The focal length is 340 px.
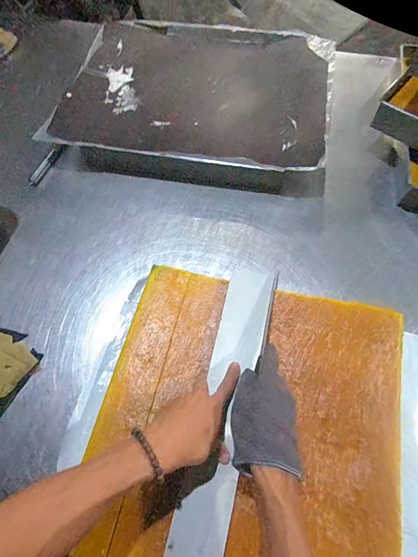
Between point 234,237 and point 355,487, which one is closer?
point 355,487

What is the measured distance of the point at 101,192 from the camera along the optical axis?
0.705 metres

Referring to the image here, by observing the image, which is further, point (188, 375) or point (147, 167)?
point (147, 167)

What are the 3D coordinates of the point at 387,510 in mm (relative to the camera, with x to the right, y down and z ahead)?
(231, 299, 434)

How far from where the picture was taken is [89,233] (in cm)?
67.0

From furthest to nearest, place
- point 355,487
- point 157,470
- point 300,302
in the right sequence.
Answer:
1. point 300,302
2. point 355,487
3. point 157,470

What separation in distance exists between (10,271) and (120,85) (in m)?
0.476

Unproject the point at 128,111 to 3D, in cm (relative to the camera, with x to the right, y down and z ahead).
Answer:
(-17.8, -37.2, 74.9)

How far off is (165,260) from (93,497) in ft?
1.339

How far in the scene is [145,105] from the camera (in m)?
0.761

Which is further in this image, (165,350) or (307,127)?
(307,127)

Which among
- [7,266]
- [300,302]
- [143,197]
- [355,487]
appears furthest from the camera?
[143,197]

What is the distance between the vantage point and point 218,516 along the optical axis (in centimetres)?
42.1

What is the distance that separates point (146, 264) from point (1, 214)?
307mm

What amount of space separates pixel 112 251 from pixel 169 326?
0.676 feet

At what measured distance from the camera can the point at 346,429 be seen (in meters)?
0.476

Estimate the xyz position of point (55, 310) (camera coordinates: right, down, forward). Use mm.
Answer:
(-274, 57, 602)

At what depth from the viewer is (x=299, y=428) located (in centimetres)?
47.8

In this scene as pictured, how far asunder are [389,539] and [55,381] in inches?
20.27

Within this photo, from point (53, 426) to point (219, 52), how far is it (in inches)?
34.50

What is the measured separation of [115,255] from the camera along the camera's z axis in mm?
650

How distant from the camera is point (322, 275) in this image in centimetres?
62.0

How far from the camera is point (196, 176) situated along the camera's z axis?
0.720 m
